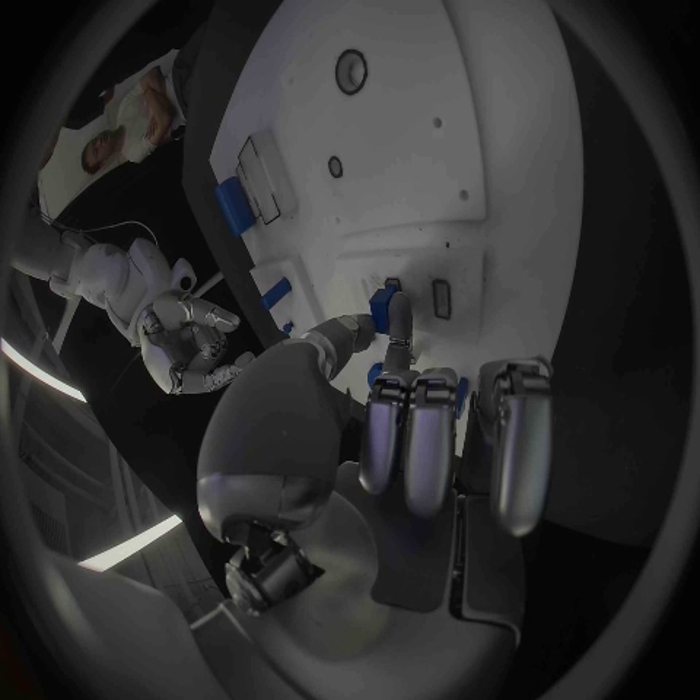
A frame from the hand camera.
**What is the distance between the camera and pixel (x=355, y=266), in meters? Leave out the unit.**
0.154

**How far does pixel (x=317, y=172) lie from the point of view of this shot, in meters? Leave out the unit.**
0.123

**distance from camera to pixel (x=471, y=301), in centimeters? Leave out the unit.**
10.5

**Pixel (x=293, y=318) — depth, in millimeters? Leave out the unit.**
279

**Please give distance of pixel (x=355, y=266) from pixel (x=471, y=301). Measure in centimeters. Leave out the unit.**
9.0

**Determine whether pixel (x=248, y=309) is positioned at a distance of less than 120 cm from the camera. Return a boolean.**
True

